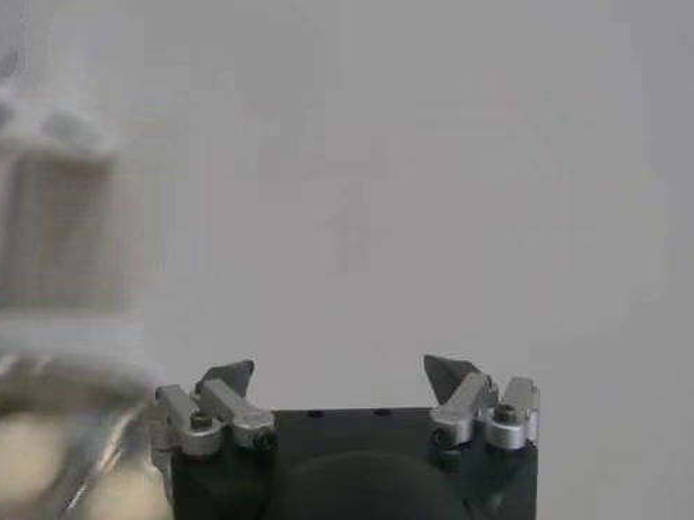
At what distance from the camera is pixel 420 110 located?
0.486 meters

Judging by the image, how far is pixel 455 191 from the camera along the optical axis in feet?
1.501

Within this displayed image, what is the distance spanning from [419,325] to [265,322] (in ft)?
0.677

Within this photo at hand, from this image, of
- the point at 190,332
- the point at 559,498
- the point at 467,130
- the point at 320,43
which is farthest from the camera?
the point at 190,332

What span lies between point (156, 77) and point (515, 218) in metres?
0.509

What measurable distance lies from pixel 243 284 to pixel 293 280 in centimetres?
7.5

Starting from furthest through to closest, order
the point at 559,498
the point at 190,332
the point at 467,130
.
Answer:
1. the point at 190,332
2. the point at 467,130
3. the point at 559,498

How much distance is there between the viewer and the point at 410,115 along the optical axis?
493mm

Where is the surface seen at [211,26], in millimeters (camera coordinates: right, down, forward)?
(-181, -310, 616)

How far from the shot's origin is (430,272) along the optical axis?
1.561 feet

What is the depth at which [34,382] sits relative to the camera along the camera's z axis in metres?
0.434

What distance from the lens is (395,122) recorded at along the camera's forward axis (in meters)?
0.505

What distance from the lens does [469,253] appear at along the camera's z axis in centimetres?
44.7

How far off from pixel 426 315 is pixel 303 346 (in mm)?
163

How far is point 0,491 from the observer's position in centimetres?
36.6

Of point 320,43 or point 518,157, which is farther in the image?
point 320,43

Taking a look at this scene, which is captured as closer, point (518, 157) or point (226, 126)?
point (518, 157)

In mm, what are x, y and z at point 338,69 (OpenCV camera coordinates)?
(-11, -224, 554)

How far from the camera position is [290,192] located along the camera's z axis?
579mm

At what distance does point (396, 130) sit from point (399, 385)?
27.0cm

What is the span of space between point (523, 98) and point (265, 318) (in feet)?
1.239

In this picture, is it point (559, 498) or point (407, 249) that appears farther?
point (407, 249)

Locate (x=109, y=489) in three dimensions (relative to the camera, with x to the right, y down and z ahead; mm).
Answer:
(-202, 195, 386)
